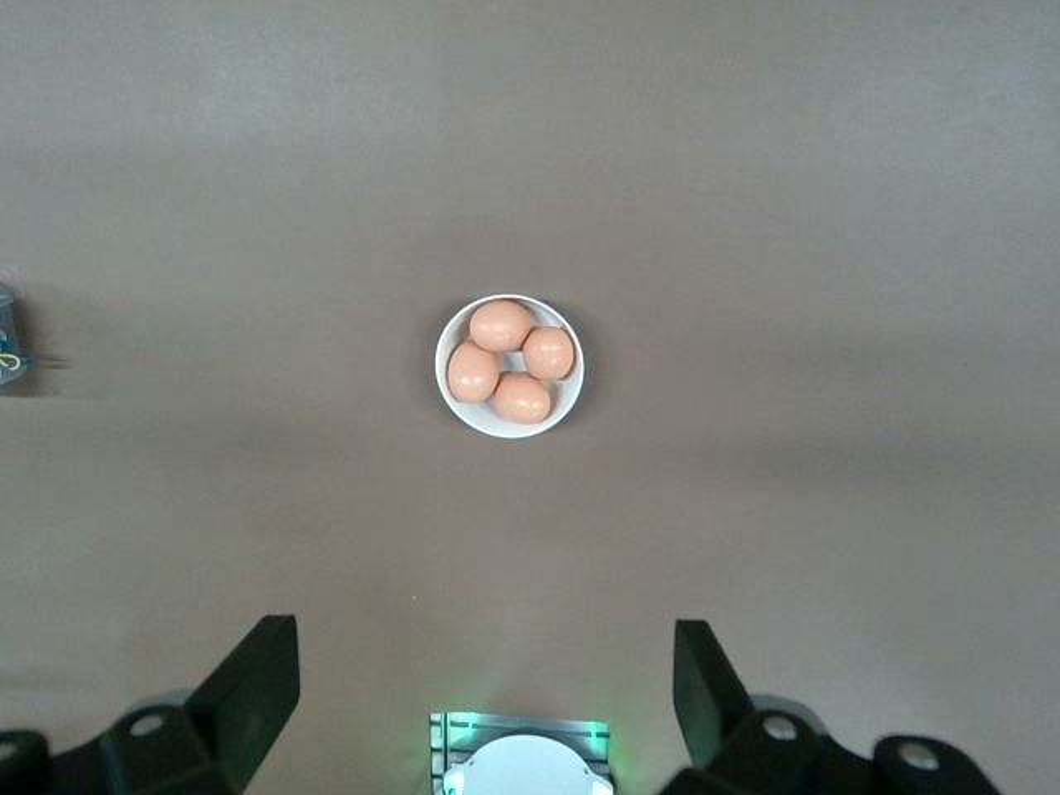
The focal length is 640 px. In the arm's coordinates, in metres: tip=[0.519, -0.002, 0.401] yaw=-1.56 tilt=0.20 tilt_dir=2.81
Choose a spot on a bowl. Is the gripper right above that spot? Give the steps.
Bowl: pixel (484, 418)
Where the gripper would land: (546, 338)
Gap right in the image ≈ -0.054 m
Gap up in the image ≈ -0.069 m
Image right, in the arm's axes = (cos(yaw), sin(yaw)) = (cos(-1.56), sin(-1.56)) = (0.011, -1.000)
Image up, in the arm's axes = (-sin(yaw), cos(yaw)) = (1.000, 0.011)
Move = gap right × image right + gap up × image up = -0.054 × (0.011, -1.000) + (-0.069) × (1.000, 0.011) = (-0.070, 0.053) m
Target = tip + move = (0.519, -0.002) + (-0.070, 0.053) = (0.449, 0.051) m
Distance to move = √((-0.070)² + 0.053²) = 0.088 m
Lined up (within 0.02 m)? 0.088 ≥ 0.02, so no
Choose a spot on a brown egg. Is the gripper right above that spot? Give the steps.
Brown egg: pixel (499, 322)
Where the gripper would land: (546, 338)
Gap right in the image ≈ -0.037 m
Gap up in the image ≈ 0.014 m
Image right, in the arm's axes = (cos(yaw), sin(yaw)) = (cos(-1.56), sin(-1.56)) = (0.011, -1.000)
Image up, in the arm's axes = (-sin(yaw), cos(yaw)) = (1.000, 0.011)
Move = gap right × image right + gap up × image up = -0.037 × (0.011, -1.000) + 0.014 × (1.000, 0.011) = (0.014, 0.037) m
Target = tip + move = (0.519, -0.002) + (0.014, 0.037) = (0.533, 0.035) m
Distance to move = √(0.014² + 0.037²) = 0.040 m
Lined up (within 0.02 m)? 0.040 ≥ 0.02, so no
